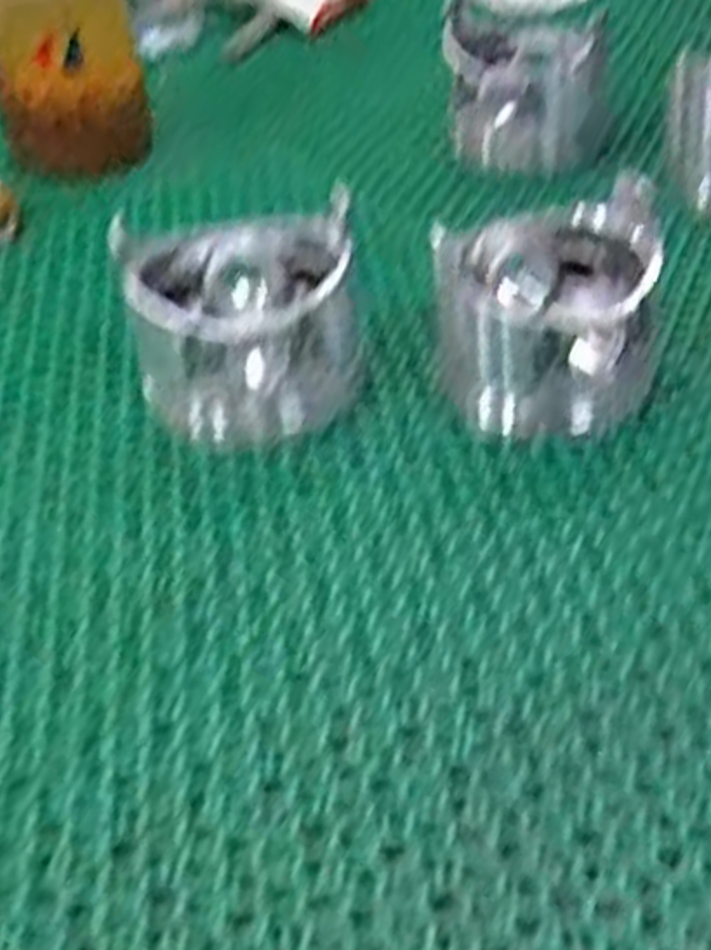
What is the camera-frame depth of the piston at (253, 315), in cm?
51.3
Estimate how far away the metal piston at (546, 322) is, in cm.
52.1
